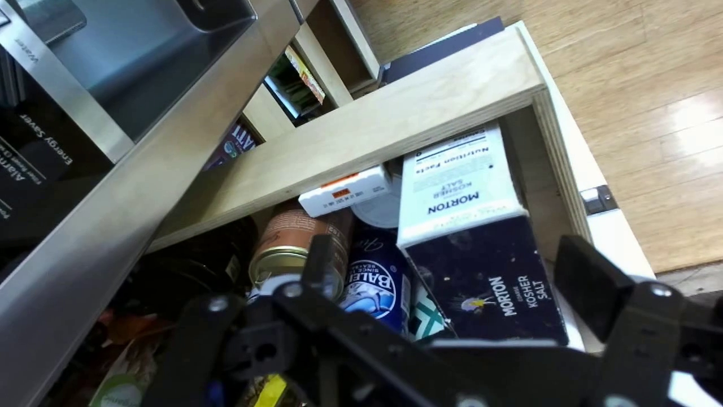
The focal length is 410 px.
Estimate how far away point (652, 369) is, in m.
0.08
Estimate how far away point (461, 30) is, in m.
1.43
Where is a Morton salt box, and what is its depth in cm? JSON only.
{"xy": [486, 271], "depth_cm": 23.9}
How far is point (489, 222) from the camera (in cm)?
21.8
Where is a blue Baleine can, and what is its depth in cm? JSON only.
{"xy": [373, 277], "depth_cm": 36.2}
